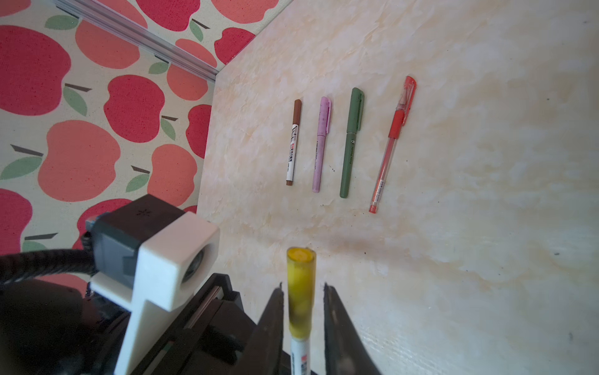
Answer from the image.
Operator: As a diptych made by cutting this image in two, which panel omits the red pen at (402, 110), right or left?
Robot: left
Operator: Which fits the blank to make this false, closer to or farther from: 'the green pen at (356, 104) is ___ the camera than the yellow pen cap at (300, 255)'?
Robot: closer to
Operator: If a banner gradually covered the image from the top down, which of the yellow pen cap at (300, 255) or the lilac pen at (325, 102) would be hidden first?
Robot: the lilac pen
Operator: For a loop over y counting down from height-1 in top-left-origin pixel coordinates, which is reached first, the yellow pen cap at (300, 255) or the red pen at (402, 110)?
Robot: the yellow pen cap
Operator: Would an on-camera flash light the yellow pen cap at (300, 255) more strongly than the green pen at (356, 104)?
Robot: yes
